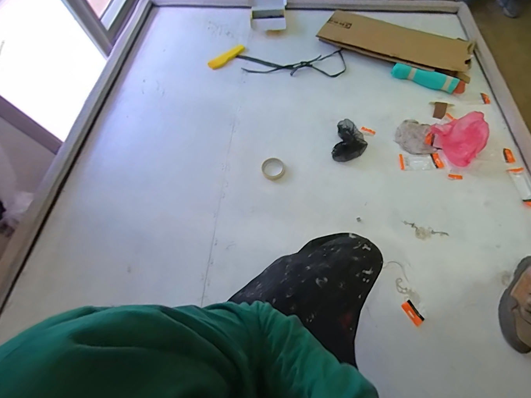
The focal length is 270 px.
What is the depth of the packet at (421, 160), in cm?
108.3
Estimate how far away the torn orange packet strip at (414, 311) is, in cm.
82.4
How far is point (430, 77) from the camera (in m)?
1.240
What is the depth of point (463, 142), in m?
1.038
